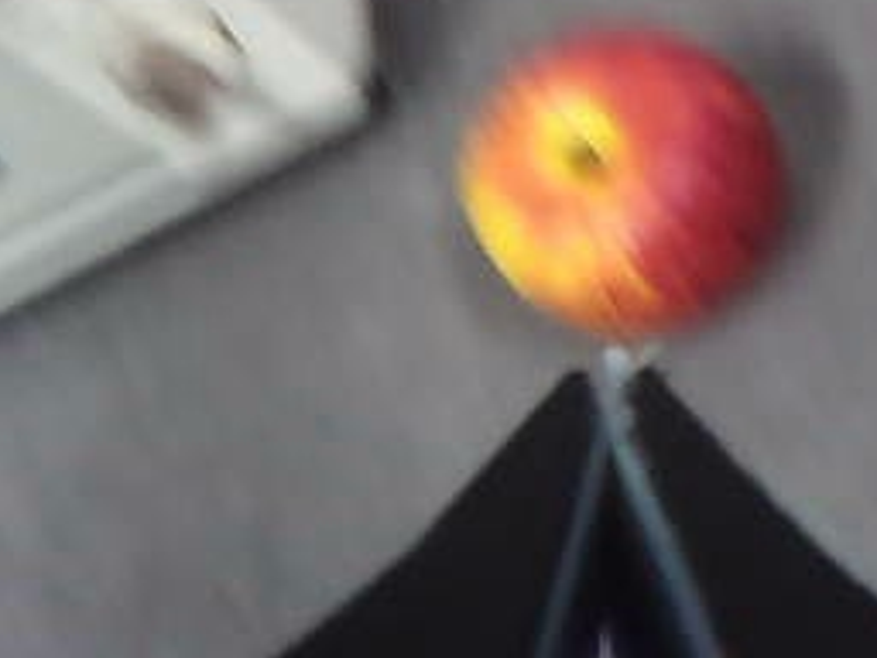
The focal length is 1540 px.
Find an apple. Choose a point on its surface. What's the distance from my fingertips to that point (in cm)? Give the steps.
Where the fingertips would meet: pixel (615, 405), depth: about 13.4 cm
Apple: pixel (625, 179), depth: about 35.2 cm
Forward = object depth - fingertip depth = 35.2 - 13.4 = 21.8 cm
Right of the fingertips: about 0.2 cm
Down from the fingertips: about -0.9 cm
Total distance = sqrt(forward^2 + right^2 + down^2) = sqrt(21.8^2 + 0.2^2 + (-0.9)^2) = 21.8 cm
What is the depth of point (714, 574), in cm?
9.3
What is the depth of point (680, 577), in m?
0.093
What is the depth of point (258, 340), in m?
0.468
